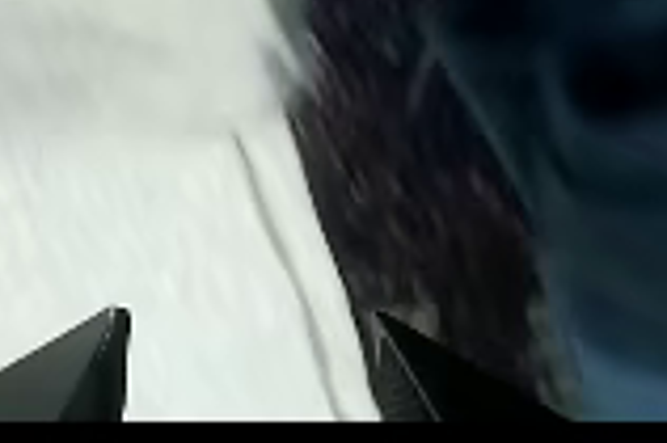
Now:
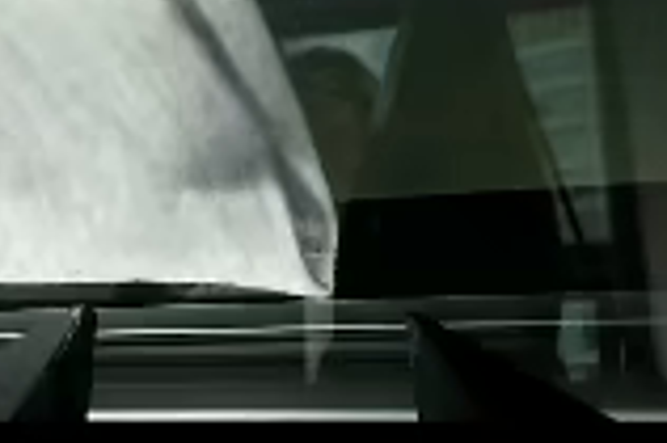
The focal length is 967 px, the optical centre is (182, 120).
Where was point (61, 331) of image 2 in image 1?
on the gripper
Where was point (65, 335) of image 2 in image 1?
on the gripper
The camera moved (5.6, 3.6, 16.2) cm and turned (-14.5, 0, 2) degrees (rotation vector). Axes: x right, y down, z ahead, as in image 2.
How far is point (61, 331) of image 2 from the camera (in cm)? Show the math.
Same point in image 1: it moves with the camera, so can't triangulate
Estimated depth ≈ 17.6 cm
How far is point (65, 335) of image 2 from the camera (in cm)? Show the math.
Same point in image 1: it moves with the camera, so can't triangulate
Estimated depth ≈ 17.6 cm
